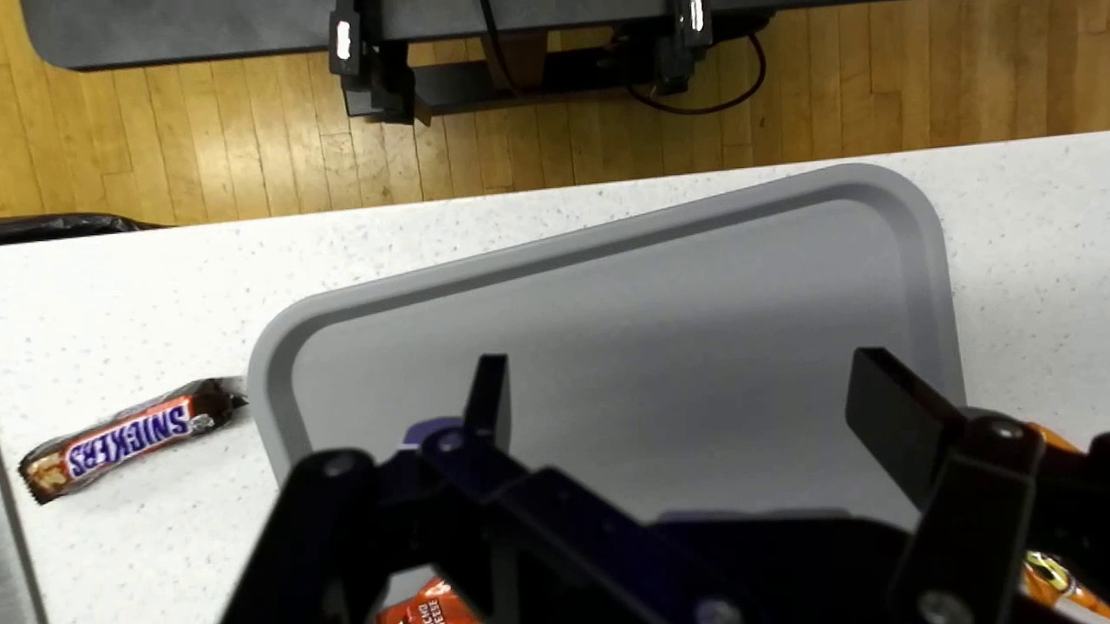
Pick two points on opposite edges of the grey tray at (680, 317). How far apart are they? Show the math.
Physical span ≈ 40.3 cm
Edges: (265, 331), (956, 347)
Apparent span = √((956 - 265)² + (347 - 331)²) = 691 px
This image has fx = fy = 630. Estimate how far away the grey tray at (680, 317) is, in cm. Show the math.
Distance from the camera = focal length × physical span / apparent span = 630 × 40.3 / 691 = 36.7 cm
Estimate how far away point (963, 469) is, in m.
0.09
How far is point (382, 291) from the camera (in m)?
0.36
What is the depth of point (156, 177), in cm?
121.5
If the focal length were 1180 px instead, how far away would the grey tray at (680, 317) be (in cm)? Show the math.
Distance from the camera = focal length × physical span / apparent span = 1180 × 40.3 / 691 = 68.8 cm
